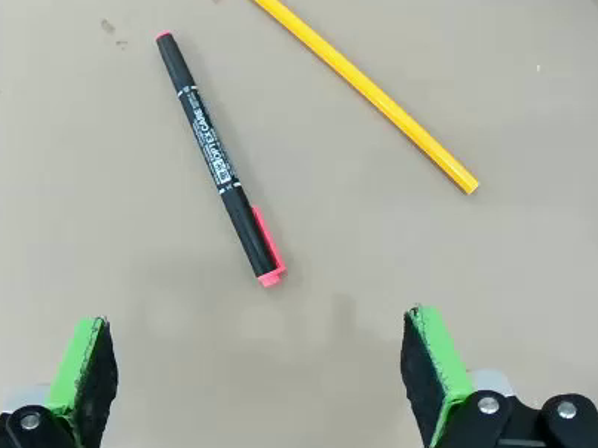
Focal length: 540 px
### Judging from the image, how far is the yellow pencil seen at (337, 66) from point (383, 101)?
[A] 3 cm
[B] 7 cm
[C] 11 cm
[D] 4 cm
A

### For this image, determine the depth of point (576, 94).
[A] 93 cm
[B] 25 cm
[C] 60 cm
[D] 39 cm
B

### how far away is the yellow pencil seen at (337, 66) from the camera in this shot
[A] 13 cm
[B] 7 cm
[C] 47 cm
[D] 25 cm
D

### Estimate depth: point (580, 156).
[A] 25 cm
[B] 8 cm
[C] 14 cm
A

